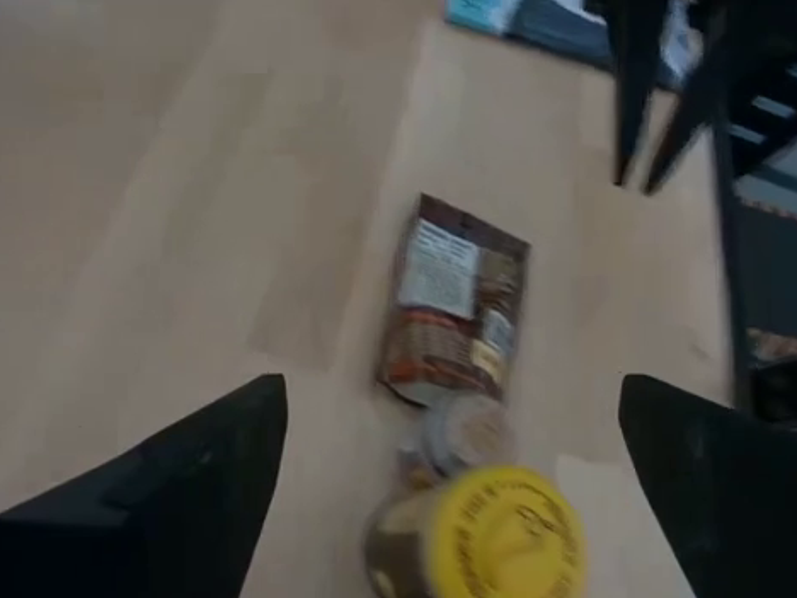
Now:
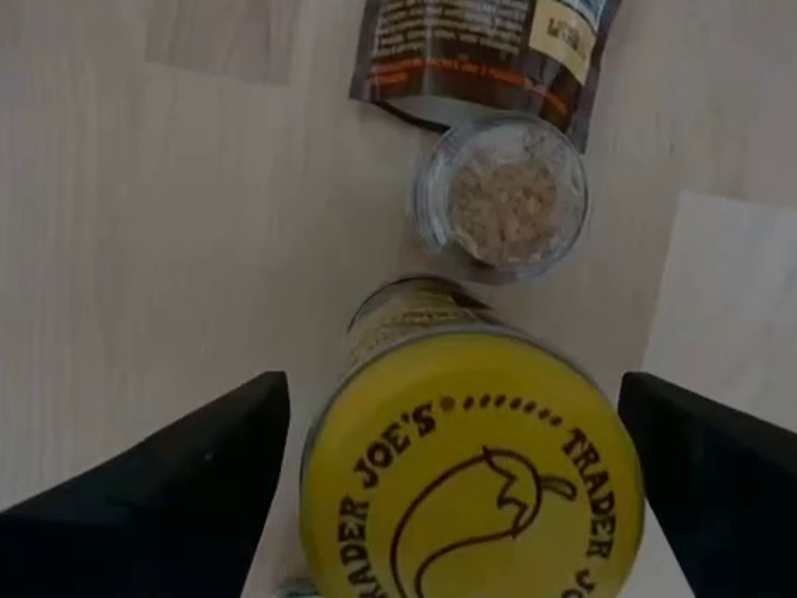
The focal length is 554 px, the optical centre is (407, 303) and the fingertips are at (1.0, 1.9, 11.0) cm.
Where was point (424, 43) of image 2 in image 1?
[417, 356]
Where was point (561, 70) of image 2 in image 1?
[488, 376]
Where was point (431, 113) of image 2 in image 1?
[418, 393]
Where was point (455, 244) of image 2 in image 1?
[452, 452]
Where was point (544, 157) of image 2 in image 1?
[493, 411]
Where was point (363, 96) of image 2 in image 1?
[381, 381]
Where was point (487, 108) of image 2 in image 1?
[453, 391]
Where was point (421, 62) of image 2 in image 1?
[416, 365]
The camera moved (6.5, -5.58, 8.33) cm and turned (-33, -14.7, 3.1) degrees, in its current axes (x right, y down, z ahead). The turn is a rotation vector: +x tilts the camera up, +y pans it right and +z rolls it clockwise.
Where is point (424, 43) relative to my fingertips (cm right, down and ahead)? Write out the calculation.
Match in image 1: (417, 356)
Lens distortion: small
With the camera's turn undone = (417, 356) rotated by (33, 14.7, -3.1) degrees = (572, 2)
Parallax in x = 572 − 424 = 148 px
Pixels from centre = 572 − 407 = 165 px
Depth = (focal length × move right − pixels from centre × move ahead) ÷ parallax = (554 × 6.5 − 165 × 8.33) ÷ 148 = (3601 − 1374.45) ÷ 148 = 2226.55 ÷ 148 = 15.0 cm
Right of the camera = (x − centre x) × depth ÷ focal length = (424 − 407) × 15.0 ÷ 554 = 0.5 cm
Down from the camera = (y − centre y) × depth ÷ focal length = (43 − 303) × 15.0 ÷ 554 = -7.0 cm
Offset = (right, down, depth) − fingertips = (0.5, -7.0, 15.0) − (1.0, 1.9, 11.0) = (-0.5, -8.9, 4.0) cm
Would the fingertips close on that exact spot? no
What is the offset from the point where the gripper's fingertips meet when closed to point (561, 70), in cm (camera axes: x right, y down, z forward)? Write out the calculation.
Match in image 1: (488, 376)
Lens distortion: small
With the camera's turn undone = (488, 376) rotated by (33, 14.7, -3.1) degrees = (659, 19)
Parallax in x = 659 − 561 = 98 px
Pixels from centre = 659 − 407 = 252 px
Depth = (focal length × move right − pixels from centre × move ahead) ÷ parallax = (554 × 6.5 − 252 × 8.33) ÷ 98 = (3601 − 2099.16) ÷ 98 = 1501.84 ÷ 98 = 15.3 cm
Right of the camera = (x − centre x) × depth ÷ focal length = (561 − 407) × 15.3 ÷ 554 = 4.3 cm
Down from the camera = (y − centre y) × depth ÷ focal length = (70 − 303) × 15.3 ÷ 554 = -6.4 cm
Offset = (right, down, depth) − fingertips = (4.3, -6.4, 15.3) − (1.0, 1.9, 11.0) = (3.3, -8.3, 4.3) cm
Would the fingertips close on that exact spot? no
